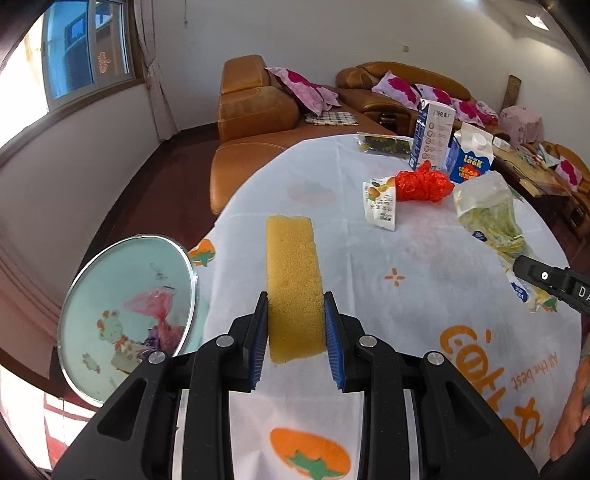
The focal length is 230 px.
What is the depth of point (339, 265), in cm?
20.9
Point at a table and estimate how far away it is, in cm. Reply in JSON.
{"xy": [368, 295], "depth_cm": 18.7}
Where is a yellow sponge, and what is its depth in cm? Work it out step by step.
Location: (293, 284)
Opposite edges: (267, 290), (322, 287)
Apparent span = √((322 - 267)² + (290 - 287)²) = 55 px
Actual span ≈ 2.9 cm
Distance = focal length × actual span / apparent span = 230 × 2.9 / 55 = 12.1 cm
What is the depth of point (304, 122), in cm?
122.5
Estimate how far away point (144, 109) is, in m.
1.562
